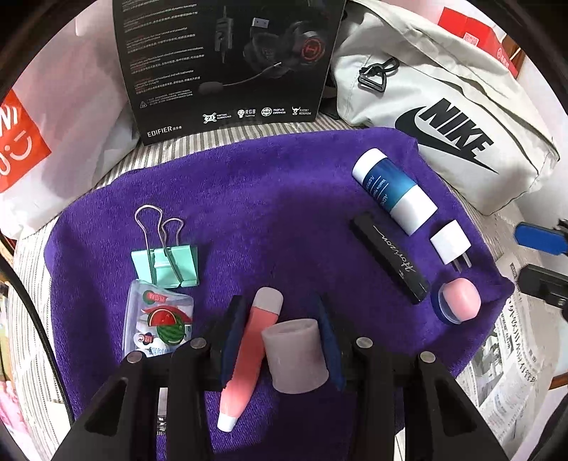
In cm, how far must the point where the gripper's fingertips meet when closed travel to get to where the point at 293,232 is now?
5.1

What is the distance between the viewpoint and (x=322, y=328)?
0.324 feet

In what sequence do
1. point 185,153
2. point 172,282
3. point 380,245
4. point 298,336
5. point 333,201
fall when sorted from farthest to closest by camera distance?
point 185,153 > point 333,201 > point 380,245 > point 172,282 > point 298,336

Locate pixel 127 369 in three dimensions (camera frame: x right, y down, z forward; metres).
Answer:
(-0.055, 0.045, 0.054)

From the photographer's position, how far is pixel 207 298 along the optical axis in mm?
125

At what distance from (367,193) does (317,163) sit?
0.051m

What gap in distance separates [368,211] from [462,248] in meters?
0.091

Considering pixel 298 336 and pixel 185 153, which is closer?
pixel 298 336

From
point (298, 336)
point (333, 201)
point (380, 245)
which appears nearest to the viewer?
point (298, 336)

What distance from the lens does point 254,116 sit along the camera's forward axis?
0.211 metres

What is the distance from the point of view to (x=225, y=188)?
0.159m

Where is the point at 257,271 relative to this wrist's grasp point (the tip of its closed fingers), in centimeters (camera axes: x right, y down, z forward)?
(-1.4, -1.8, 0.7)

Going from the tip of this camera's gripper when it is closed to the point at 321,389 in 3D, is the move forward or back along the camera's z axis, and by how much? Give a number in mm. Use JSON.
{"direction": "back", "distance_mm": 24}

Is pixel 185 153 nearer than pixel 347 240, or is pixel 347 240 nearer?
pixel 347 240

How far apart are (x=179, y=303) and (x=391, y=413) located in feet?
0.347

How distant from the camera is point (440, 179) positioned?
16.5 cm

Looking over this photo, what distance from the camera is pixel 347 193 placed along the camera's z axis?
176mm

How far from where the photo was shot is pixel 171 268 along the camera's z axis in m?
0.118

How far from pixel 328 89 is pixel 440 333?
1.030 feet

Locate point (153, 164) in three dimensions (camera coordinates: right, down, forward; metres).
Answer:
(-0.128, -0.082, 0.181)

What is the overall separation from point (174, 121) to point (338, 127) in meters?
0.194

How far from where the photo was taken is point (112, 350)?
0.322ft

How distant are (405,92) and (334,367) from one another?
0.264 metres

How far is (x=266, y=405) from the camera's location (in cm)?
10.0

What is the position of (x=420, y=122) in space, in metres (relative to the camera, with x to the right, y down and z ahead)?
(0.156, -0.137, 0.177)

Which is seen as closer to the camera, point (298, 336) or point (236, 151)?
point (298, 336)

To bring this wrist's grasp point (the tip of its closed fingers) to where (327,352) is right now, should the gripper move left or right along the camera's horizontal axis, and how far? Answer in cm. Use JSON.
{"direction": "right", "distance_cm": 2.1}
